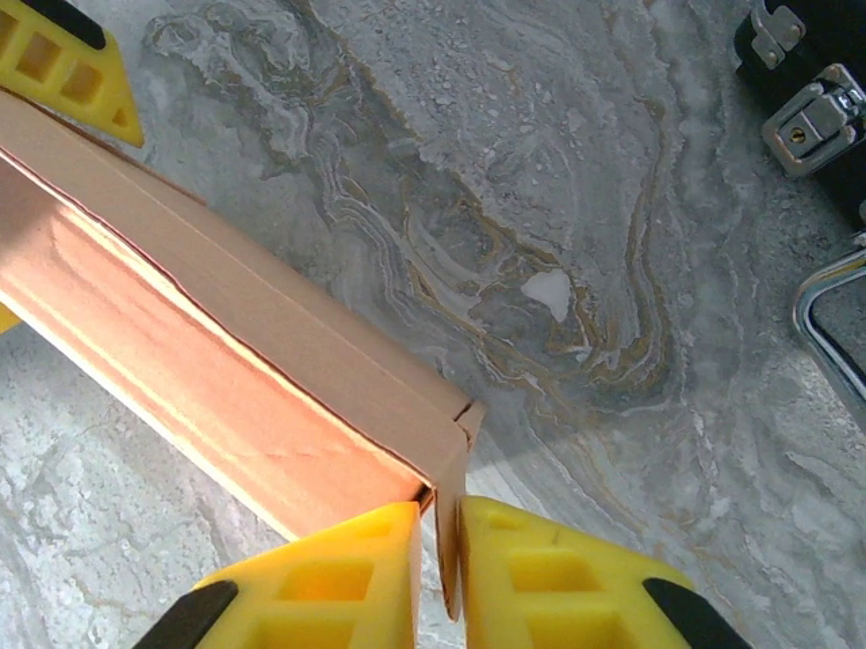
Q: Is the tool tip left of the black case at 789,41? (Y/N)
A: Y
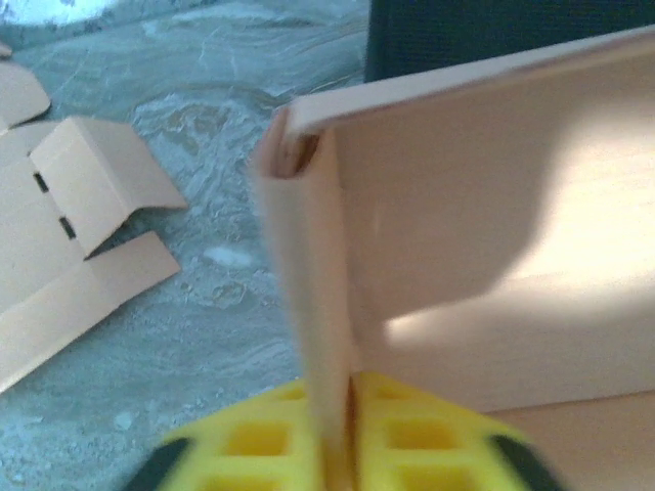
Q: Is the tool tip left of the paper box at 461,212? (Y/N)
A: Y
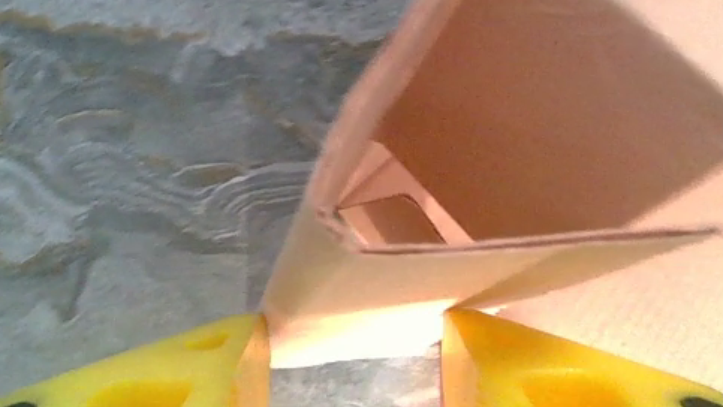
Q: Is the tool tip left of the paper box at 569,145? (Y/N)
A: Y
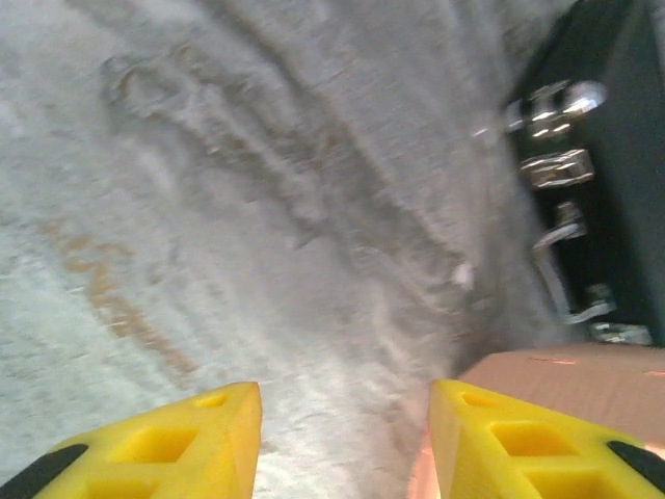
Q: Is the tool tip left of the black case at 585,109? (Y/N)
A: Y
